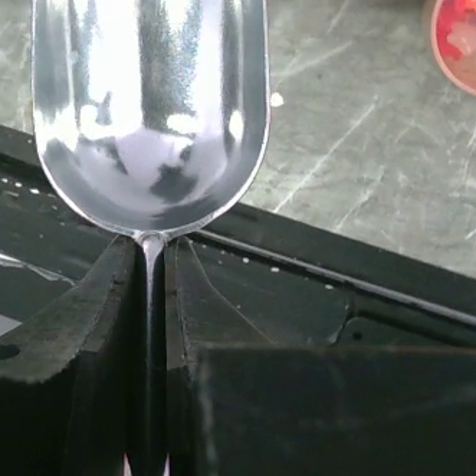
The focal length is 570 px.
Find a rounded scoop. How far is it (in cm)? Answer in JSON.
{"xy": [153, 75], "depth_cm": 11.6}
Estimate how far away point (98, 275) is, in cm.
11.3
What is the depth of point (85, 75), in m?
0.117
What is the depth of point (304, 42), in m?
0.336
